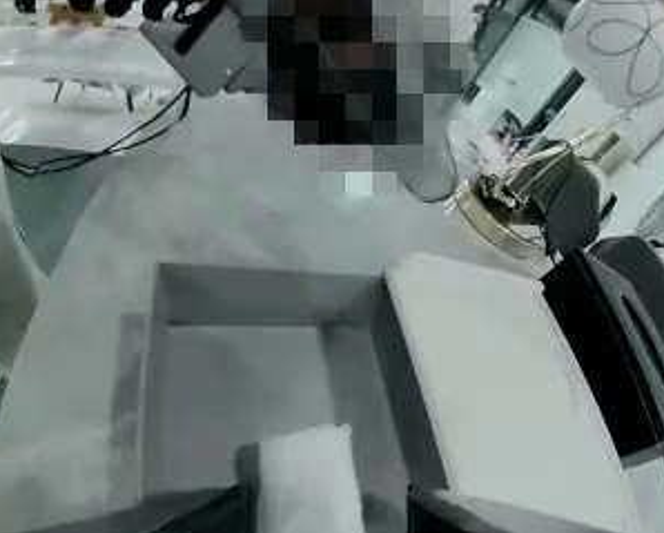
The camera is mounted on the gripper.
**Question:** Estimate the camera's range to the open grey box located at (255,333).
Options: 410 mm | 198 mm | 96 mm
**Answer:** 198 mm

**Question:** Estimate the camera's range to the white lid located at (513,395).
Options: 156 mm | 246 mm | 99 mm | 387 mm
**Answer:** 156 mm

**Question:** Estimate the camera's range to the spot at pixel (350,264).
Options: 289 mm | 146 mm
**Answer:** 289 mm

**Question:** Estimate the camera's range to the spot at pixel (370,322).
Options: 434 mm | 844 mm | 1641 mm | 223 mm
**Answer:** 223 mm

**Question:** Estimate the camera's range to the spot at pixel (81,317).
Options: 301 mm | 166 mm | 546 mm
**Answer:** 166 mm

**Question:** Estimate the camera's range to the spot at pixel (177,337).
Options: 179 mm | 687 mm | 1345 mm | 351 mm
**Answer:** 179 mm

